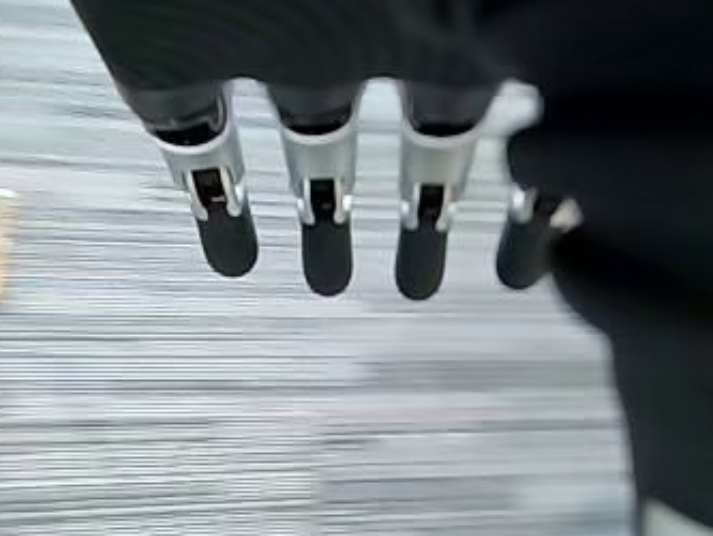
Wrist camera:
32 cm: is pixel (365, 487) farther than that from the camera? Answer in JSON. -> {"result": true}
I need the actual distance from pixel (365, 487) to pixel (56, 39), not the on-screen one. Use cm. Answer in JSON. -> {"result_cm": 52.7}
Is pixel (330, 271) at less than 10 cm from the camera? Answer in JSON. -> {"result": false}
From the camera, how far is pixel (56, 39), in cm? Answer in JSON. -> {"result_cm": 73.7}
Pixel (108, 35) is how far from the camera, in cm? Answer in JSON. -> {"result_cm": 9.8}
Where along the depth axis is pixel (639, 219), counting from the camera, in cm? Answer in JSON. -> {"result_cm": 5.5}
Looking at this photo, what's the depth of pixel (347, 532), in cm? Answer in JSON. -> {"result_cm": 58.0}
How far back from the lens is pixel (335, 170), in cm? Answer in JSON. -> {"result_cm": 17.6}
